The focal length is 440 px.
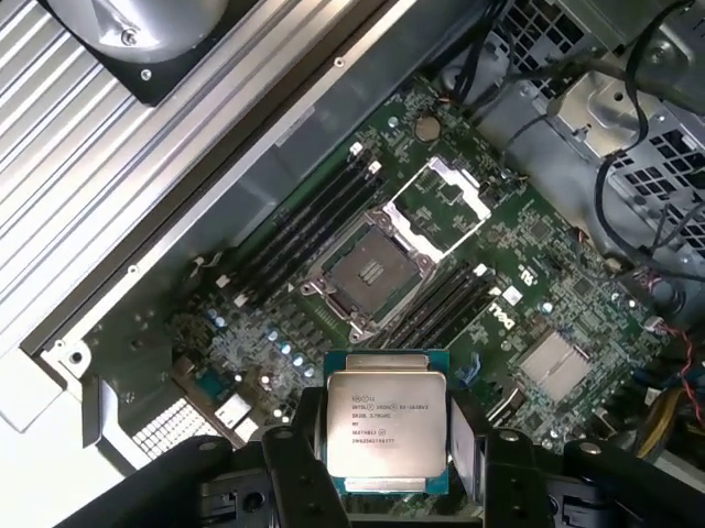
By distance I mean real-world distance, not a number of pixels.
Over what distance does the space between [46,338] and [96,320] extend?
0.078 feet

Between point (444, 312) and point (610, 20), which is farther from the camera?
point (444, 312)

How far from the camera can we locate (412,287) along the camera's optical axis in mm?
352

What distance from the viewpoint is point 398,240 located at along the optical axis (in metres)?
0.35

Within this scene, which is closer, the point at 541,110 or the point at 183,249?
the point at 183,249

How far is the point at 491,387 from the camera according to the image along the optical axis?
0.31 m

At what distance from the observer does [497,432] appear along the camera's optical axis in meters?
0.11

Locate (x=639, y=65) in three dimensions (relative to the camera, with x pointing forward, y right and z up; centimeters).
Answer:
(27.0, 18.0, 12.8)

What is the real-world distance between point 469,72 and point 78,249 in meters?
0.37

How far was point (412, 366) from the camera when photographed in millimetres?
161

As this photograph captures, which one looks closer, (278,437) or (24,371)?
(278,437)

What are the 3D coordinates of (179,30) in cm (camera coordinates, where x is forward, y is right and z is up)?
(34.2, -13.8, 19.0)

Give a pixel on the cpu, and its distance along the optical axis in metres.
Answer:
(387, 426), 0.153 metres

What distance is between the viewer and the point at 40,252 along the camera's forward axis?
37.5 cm

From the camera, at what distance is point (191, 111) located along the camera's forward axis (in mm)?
371

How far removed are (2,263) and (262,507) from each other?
1.312ft

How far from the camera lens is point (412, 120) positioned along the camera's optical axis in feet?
1.15

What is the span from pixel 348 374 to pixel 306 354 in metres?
0.21
